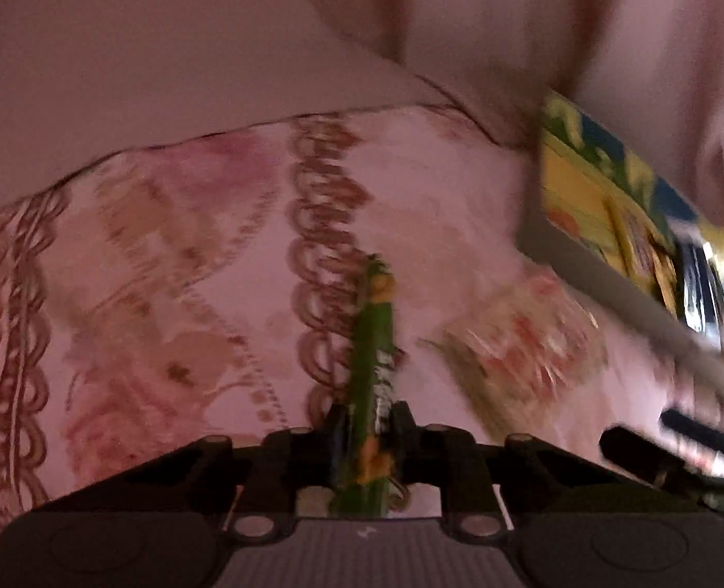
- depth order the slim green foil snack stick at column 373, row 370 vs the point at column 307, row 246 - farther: The point at column 307, row 246.
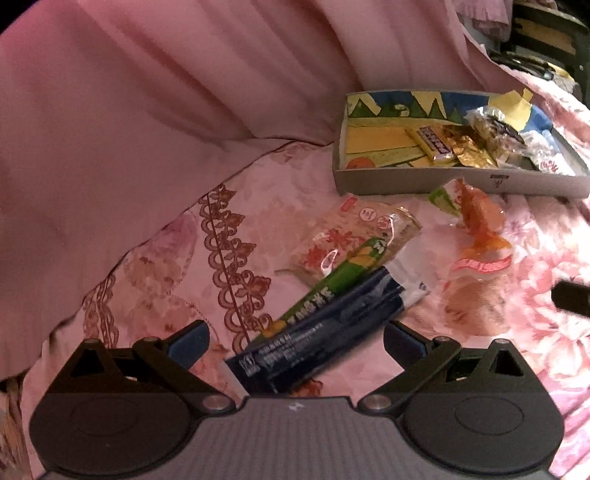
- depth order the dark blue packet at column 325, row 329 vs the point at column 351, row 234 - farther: The point at column 351, row 234.
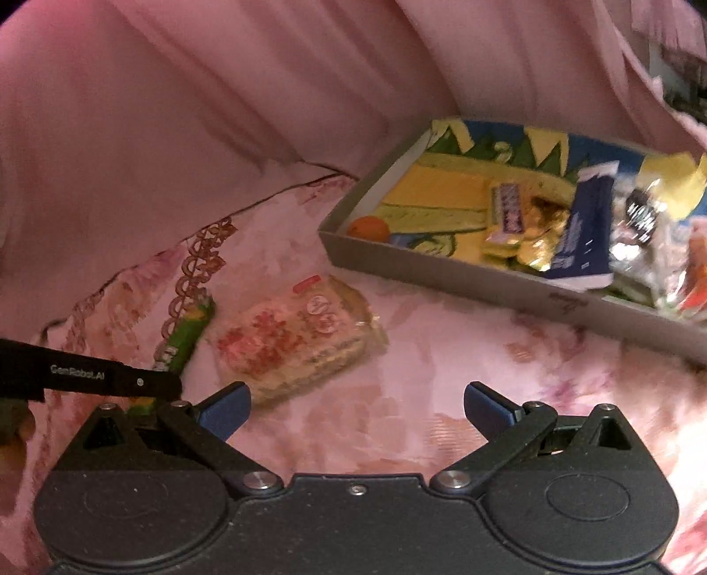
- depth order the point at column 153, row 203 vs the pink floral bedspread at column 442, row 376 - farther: The point at column 153, row 203.
